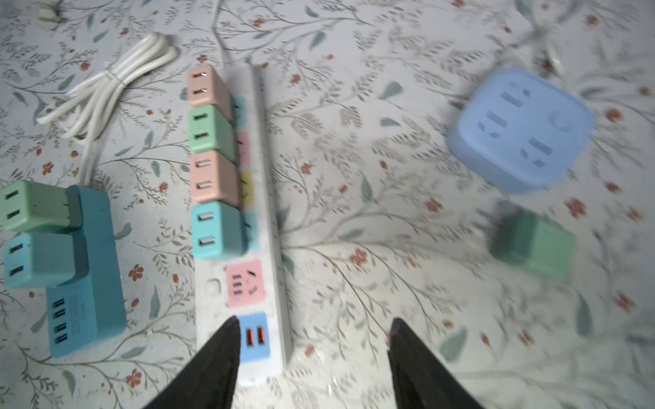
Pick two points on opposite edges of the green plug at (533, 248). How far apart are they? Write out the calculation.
Actual size ≈ 4.4 cm
Opposite edges: (525, 269), (546, 219)
Apparent size = √((546 - 525)² + (269 - 219)²) = 54 px
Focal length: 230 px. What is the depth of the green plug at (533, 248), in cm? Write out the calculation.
Depth = focal length · actual size / apparent size = 230 · 4.4 / 54 = 18.7 cm
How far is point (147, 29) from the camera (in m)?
0.34
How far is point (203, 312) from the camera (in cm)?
20.7
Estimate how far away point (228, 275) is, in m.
0.21
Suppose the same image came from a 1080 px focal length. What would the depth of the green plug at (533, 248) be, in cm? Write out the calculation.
Depth = focal length · actual size / apparent size = 1080 · 4.4 / 54 = 88.0 cm
